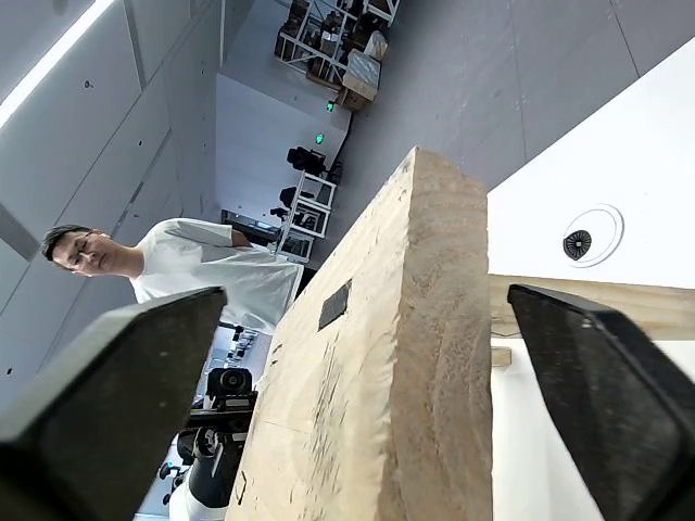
**Question:** Distance from the board near <403, 357> to point <198, 372>?
(A) 5.3 cm
(B) 2.0 cm
(C) 3.2 cm
**Answer:** (A)

**Question:** What depth would a depth sensor at the camera report for the board near <403, 357>?
(A) 3.8 cm
(B) 2.2 cm
(C) 6.5 cm
**Answer:** (C)

**Question:** Okay, point <301, 441> versus point <480, 422>: which one's closer to the camera?
(A) point <301, 441>
(B) point <480, 422>
**Answer:** (B)

**Question:** At what distance from the camera does point <441, 392> appear?
(A) 14.5 cm
(B) 6.7 cm
**Answer:** (B)

**Question:** Tell me the distance from the viewpoint to point <346, 439>.
(A) 48.6 cm
(B) 26.1 cm
(C) 14.1 cm
(D) 7.6 cm
**Answer:** (D)

**Question:** Are the camera and point <198, 372> separated by more than 20 cm?
(A) No
(B) Yes
**Answer:** (A)

